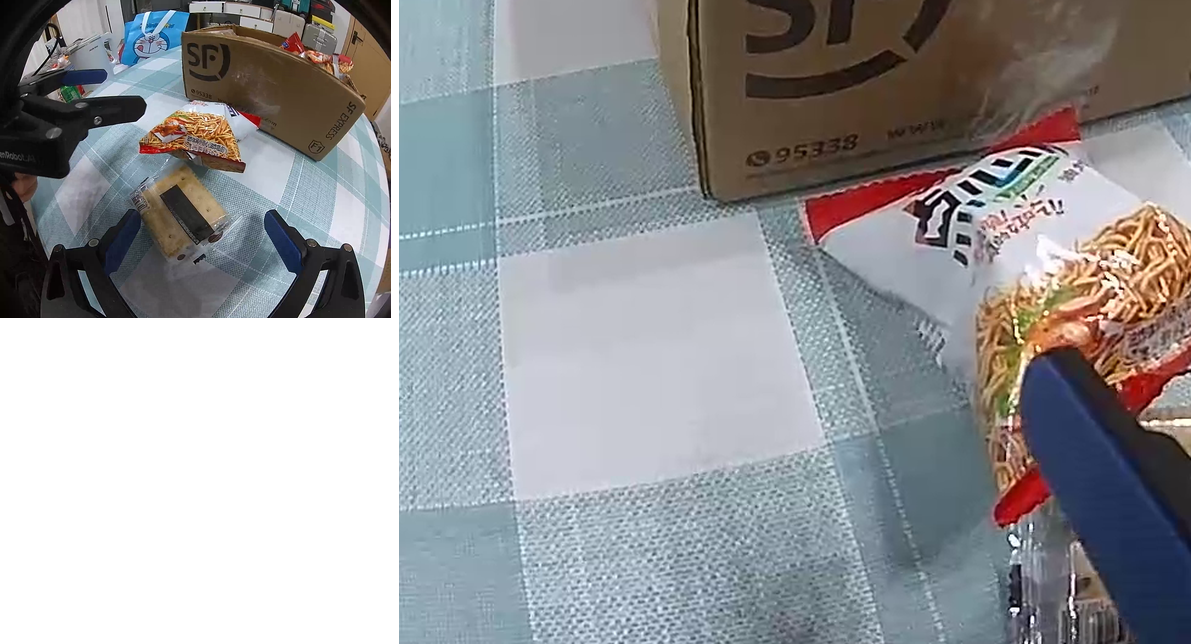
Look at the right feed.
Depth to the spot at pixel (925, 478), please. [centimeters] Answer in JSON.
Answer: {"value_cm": 18.2}
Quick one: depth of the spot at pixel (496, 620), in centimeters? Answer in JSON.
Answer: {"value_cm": 15.8}
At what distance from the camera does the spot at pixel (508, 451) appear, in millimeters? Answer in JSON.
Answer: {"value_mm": 179}
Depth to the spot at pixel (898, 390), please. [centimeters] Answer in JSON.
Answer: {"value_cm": 19.3}
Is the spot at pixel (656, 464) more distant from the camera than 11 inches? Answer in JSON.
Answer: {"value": false}
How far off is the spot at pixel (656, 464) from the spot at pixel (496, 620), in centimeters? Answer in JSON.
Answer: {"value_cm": 5.5}
